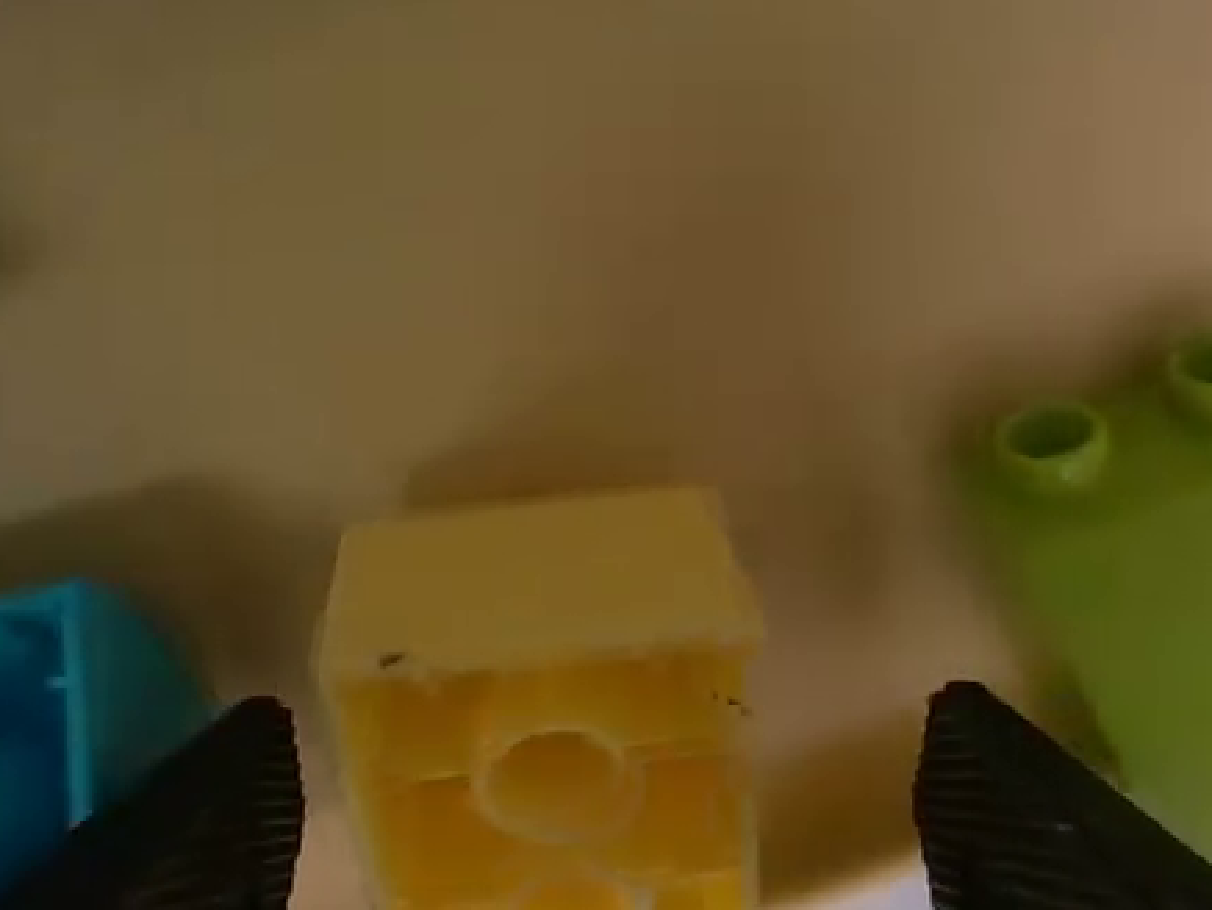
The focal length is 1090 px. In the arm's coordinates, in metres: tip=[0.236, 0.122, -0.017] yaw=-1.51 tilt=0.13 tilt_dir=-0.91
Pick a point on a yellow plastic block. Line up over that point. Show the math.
Yellow plastic block: at (561, 792)
Where the gripper would land: (614, 753)
Offset right in the picture ≈ -0.005 m
Offset up in the picture ≈ 0.002 m
Picture right, in the arm's axes = (cos(yaw), sin(yaw)) = (cos(-1.51), sin(-1.51)) = (0.061, -0.998)
Picture up, in the arm's axes = (-sin(yaw), cos(yaw)) = (0.998, 0.061)
Move = offset right × picture right + offset up × picture up = -0.005 × (0.061, -0.998) + 0.002 × (0.998, 0.061) = (0.002, 0.005) m
Goal = tip + move = (0.236, 0.122) + (0.002, 0.005) = (0.238, 0.127) m
Length of the move = √(0.002² + 0.005²) = 0.005 m
Lined up before the move (within 0.02 m)? 0.005 < 0.02, so yes
